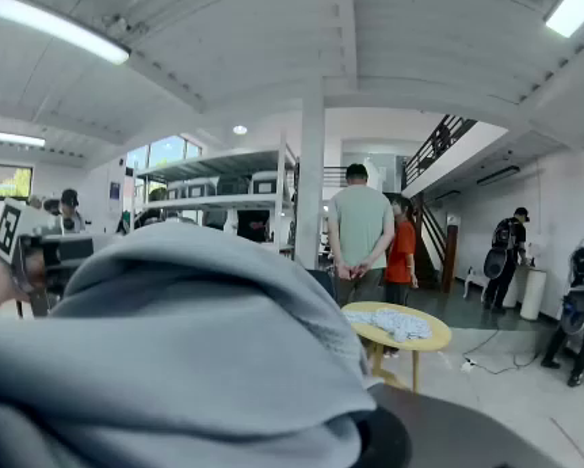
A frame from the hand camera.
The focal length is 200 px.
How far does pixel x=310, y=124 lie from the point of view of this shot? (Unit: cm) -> approx. 209.4 centimeters
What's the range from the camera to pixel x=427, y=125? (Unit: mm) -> approx. 6395 millimeters
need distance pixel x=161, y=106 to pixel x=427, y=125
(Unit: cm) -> approx. 800.2 centimeters
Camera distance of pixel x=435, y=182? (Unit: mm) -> approx. 4309 millimeters
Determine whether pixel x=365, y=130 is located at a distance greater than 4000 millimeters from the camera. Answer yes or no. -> yes
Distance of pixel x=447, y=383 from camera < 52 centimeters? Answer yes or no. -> no
